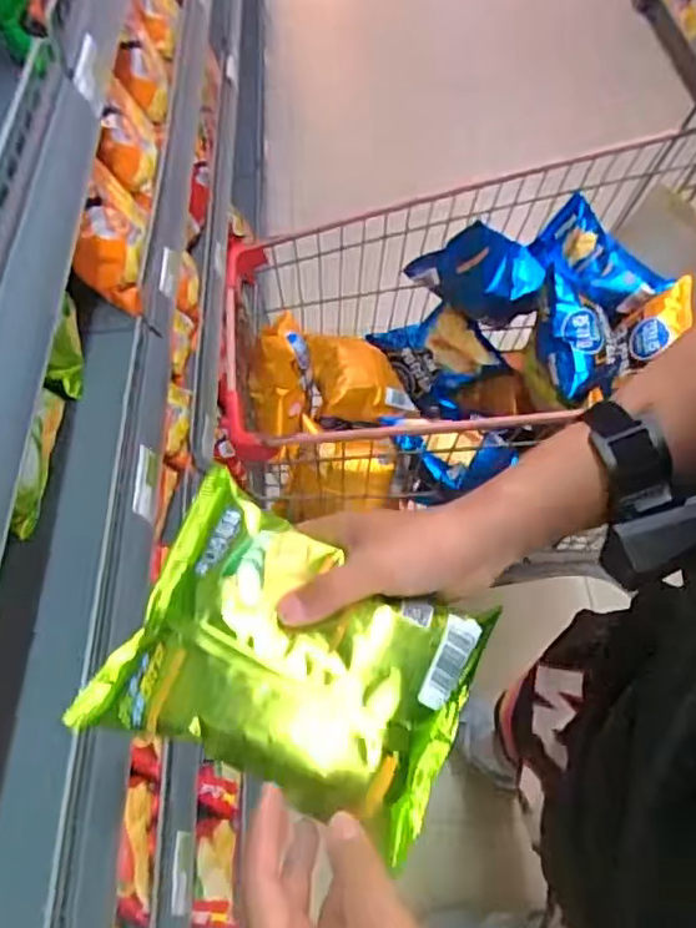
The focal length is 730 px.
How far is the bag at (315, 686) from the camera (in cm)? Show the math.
Endpoints: (149, 592), (452, 749)
True span ≈ 19.2 cm
Span in the image = sqrt((452 - 149)^2 + (749 - 592)^2) = 341 px
Depth = focal length * true span / span in the image = 730 * 19.2 / 341 = 41.1 cm
